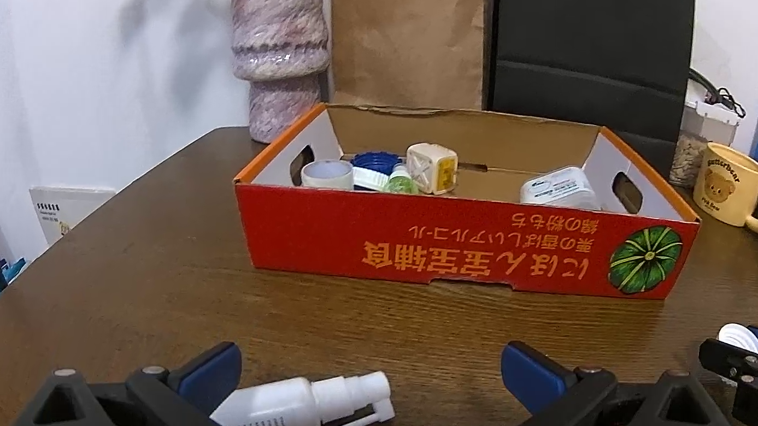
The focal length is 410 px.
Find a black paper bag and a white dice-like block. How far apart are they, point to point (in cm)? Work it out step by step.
Black paper bag: pixel (591, 17), depth ≈ 36.9 cm
White dice-like block: pixel (432, 160), depth ≈ 38.0 cm
Offset in the image plane ≈ 26.8 cm
Depth offset = 38.0 − 36.9 = 1.1 cm
Distance = √(offset in the image plane² + depth offset²) = √(26.8² + 1.1²) = 26.8 cm
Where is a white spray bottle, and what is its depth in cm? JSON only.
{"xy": [298, 407], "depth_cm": 17.2}
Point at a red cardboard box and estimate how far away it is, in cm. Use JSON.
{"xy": [462, 246], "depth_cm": 26.0}
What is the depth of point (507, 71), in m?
0.428
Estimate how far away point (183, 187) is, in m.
0.435
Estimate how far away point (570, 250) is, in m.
0.248
